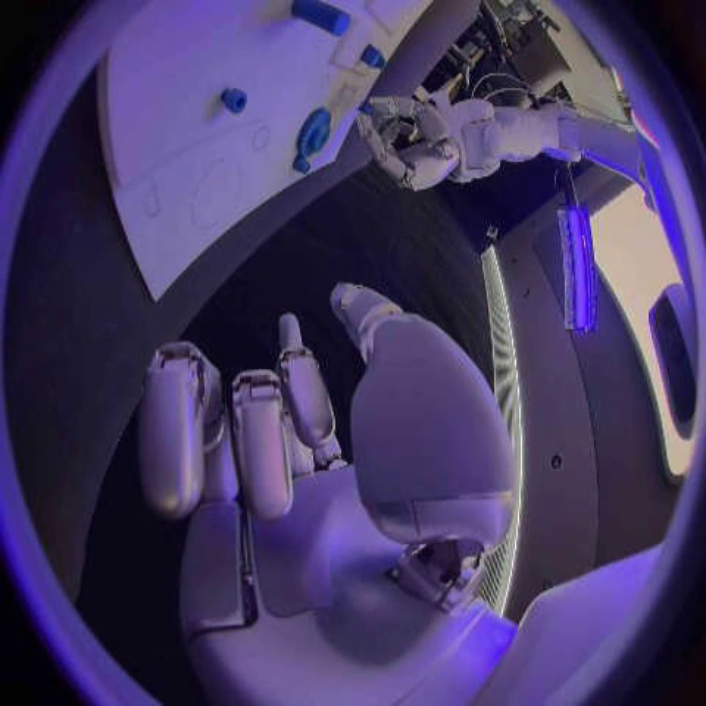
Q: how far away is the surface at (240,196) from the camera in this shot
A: 0.179 m.
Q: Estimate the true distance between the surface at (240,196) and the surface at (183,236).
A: About 0.078 m.
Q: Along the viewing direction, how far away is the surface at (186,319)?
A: It's 0.227 m away.
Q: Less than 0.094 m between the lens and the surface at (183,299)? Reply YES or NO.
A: NO
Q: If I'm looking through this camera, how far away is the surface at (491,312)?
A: About 2.135 m.
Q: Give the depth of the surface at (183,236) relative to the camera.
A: I'd estimate 0.133 m.
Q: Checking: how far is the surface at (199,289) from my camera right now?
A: Roughly 0.231 m from the viewpoint.
